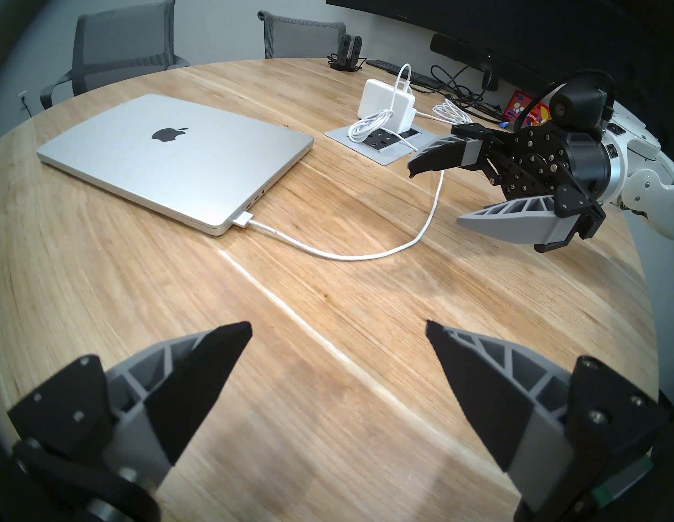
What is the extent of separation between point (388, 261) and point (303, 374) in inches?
5.13

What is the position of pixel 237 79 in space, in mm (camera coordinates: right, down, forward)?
(-226, -408, 542)

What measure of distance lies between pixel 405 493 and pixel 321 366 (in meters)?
0.089

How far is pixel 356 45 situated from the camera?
772 millimetres

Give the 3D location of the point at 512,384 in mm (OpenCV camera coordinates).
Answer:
(44, 31, 60)

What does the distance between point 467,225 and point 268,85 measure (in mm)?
581

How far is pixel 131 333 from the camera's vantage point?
15.6 centimetres

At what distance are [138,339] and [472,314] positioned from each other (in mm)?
259

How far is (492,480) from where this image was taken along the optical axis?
13.8 centimetres

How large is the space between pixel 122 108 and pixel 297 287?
1.314 feet

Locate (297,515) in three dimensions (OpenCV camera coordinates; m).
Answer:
(-0.020, 0.130, 0.114)

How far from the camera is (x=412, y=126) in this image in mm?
542

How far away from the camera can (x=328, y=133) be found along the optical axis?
0.419 meters

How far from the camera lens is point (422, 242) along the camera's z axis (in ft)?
0.914

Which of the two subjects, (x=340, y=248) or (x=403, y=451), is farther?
(x=340, y=248)

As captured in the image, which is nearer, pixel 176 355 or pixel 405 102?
pixel 176 355

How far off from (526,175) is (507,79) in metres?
0.950

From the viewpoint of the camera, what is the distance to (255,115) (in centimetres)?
41.6

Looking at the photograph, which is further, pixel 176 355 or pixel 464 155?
pixel 464 155

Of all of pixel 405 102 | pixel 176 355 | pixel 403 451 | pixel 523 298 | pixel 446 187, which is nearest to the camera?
pixel 176 355

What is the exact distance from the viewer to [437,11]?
2.637ft

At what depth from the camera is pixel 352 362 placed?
177 millimetres

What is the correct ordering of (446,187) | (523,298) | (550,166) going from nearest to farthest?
(550,166) → (523,298) → (446,187)
